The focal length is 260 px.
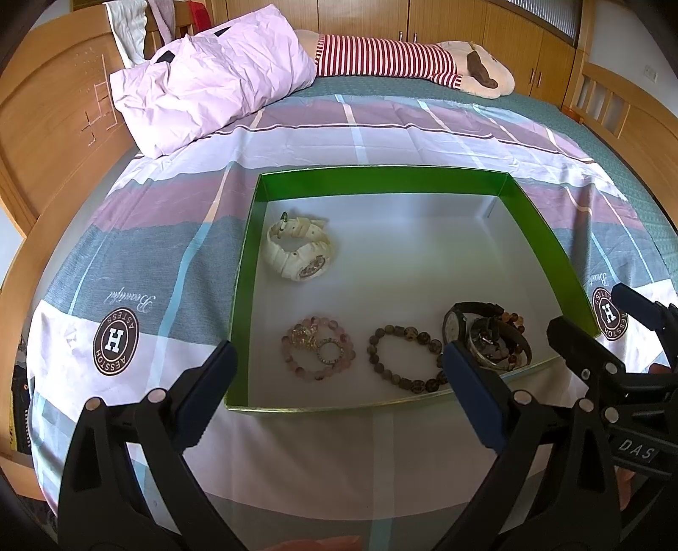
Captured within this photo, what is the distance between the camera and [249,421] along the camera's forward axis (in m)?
0.170

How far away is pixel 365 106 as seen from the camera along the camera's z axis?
52.0 centimetres

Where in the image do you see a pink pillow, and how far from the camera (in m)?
[204,89], 0.410 m

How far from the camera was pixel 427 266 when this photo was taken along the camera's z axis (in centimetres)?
25.5

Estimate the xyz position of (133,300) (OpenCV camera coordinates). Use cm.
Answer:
(-23.9, 3.6, 23.1)

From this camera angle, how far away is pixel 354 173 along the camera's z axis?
0.789 ft

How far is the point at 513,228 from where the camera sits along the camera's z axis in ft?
0.819

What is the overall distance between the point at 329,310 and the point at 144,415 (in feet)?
0.611

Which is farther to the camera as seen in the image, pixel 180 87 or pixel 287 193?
pixel 180 87

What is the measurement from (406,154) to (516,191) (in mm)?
207

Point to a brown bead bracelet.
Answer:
(405,358)

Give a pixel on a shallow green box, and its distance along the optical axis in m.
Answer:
(244, 271), 0.175 m

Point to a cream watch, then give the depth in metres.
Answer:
(299,254), 0.213 metres

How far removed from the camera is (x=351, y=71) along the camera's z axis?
72.7 cm

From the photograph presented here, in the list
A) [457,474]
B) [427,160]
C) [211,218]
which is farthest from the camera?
[427,160]

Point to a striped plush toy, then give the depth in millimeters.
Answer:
[403,59], 691 millimeters

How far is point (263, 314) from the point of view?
225mm

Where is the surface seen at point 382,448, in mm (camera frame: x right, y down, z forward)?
(32, 134, 159)

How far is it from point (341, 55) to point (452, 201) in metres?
0.783

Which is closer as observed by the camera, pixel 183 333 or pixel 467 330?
pixel 467 330

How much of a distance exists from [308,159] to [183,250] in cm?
22.9

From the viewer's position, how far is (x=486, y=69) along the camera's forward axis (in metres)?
0.631

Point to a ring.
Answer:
(316, 352)
